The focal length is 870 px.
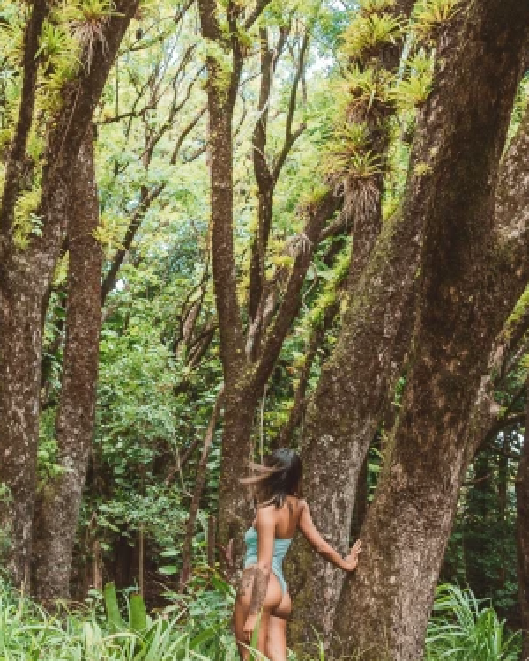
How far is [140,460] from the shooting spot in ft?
35.2

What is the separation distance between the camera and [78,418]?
668cm

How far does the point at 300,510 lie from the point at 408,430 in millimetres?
1034

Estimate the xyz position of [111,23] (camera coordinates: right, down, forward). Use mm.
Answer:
(-895, -1797, 5128)

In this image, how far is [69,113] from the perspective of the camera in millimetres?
5315

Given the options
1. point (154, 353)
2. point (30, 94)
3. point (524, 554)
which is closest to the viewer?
point (30, 94)

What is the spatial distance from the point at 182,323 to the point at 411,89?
7621mm

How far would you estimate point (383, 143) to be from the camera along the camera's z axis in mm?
6303

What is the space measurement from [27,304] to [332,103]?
3.64m

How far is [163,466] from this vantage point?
1212 centimetres

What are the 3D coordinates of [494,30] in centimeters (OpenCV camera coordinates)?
(98, -128, 378)

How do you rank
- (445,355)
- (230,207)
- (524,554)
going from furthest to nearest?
1. (524,554)
2. (230,207)
3. (445,355)

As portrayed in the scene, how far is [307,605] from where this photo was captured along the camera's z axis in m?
5.48

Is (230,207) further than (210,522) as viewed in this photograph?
No

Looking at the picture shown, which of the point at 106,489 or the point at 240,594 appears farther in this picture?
the point at 106,489

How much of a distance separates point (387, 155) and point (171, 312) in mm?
6838

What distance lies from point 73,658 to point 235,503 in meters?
3.66

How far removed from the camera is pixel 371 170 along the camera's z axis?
237 inches

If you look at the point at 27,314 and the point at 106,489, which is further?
the point at 106,489

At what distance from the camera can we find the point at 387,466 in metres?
4.47

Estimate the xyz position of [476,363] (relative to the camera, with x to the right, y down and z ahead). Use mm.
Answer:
(1010, 160, 4189)

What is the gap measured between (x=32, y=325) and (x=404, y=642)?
9.27 feet

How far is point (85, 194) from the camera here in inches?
274
